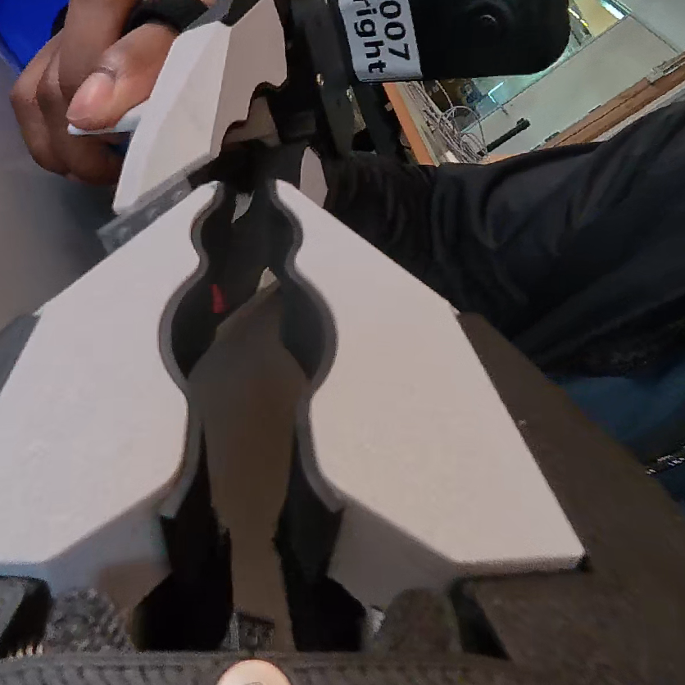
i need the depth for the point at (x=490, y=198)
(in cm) It's 45.3 cm away.
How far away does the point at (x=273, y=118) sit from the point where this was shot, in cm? Depth: 23.2 cm.
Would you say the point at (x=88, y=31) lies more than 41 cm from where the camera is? Nope
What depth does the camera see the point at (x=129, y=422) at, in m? I'd say 0.078 m.
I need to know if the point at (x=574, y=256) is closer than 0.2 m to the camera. Nope
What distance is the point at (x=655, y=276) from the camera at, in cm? 37.6 cm.
